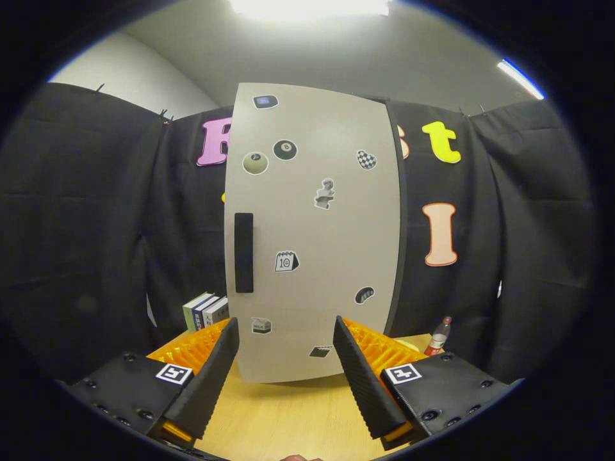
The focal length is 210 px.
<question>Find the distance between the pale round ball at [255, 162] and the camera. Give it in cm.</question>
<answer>Its depth is about 32.4 cm.</answer>
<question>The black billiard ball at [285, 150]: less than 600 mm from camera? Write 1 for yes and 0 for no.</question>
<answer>1</answer>
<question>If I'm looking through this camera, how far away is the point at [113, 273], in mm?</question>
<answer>Maybe 595 mm.</answer>
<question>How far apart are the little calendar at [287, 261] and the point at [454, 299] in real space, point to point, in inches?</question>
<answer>My estimate is 35.7 in.</answer>
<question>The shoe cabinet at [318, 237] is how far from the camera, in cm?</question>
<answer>It's about 35.5 cm away.</answer>
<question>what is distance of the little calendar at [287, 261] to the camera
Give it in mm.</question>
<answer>The camera is 340 mm from the little calendar at [287, 261].</answer>
